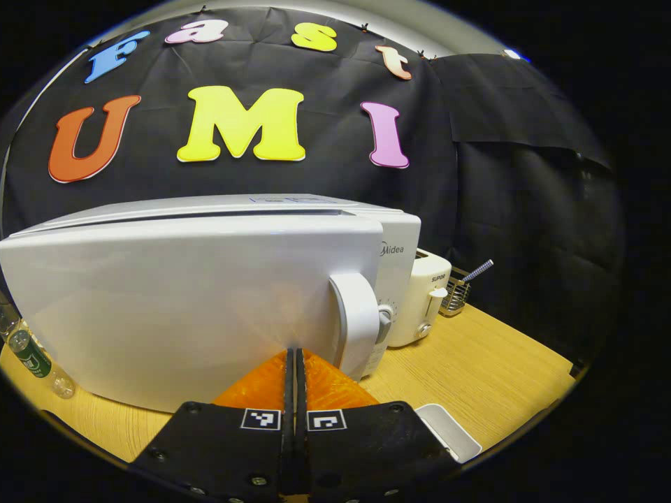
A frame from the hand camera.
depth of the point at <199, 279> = 97 millimeters
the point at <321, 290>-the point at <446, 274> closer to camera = the point at <321, 290>
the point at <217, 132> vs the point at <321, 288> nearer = the point at <321, 288>
